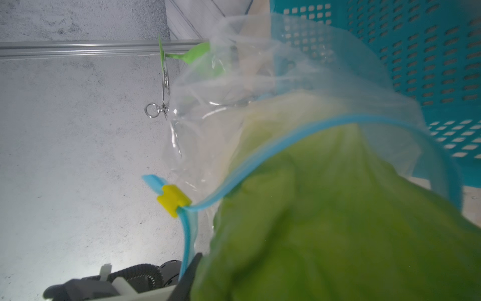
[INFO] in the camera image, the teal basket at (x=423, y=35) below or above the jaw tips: above
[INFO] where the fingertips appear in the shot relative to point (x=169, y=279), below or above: above
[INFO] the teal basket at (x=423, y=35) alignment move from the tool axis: right by 205 mm, then up by 117 mm
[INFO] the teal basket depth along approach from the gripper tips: 163 mm
